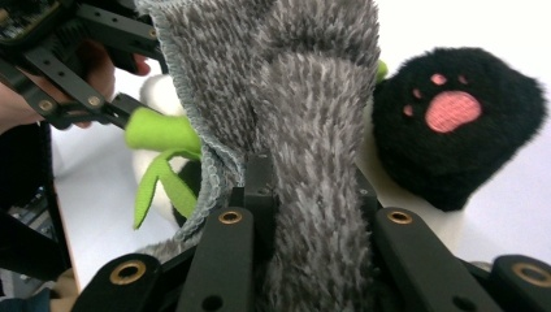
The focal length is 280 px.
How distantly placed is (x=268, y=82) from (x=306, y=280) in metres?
0.06

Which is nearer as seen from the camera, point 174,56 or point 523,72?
point 174,56

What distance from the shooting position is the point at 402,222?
71mm

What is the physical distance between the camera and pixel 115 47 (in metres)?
0.19

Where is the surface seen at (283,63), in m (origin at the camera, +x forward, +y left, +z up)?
(0.090, -0.003, 0.030)

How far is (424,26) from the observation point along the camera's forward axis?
249 mm

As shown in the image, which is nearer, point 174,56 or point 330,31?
point 330,31

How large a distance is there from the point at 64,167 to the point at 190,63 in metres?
0.33

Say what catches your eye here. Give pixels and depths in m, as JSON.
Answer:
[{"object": "fuzzy grey cloth", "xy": [293, 83], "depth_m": 0.087}]

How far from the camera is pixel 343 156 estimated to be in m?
0.08

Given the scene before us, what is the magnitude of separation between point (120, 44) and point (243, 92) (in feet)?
0.43

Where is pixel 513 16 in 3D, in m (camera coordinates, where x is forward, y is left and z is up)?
(0.222, -0.188, 0.110)

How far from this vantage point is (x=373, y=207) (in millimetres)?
81

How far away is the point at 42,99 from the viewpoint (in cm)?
16.4

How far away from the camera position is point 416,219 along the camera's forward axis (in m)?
0.07

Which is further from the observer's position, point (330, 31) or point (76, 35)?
point (76, 35)

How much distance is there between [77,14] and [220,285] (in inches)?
7.81

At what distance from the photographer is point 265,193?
0.08 meters
